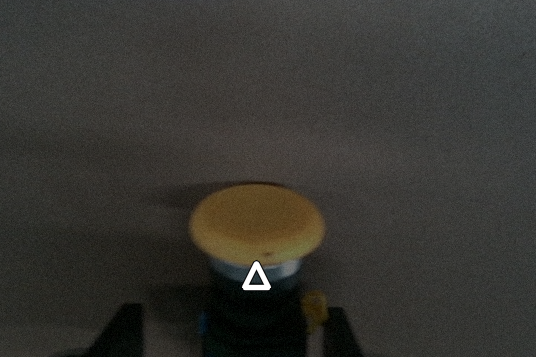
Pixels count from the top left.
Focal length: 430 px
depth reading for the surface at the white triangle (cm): 11.3
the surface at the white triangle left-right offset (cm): right 1.0
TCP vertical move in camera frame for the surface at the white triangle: up
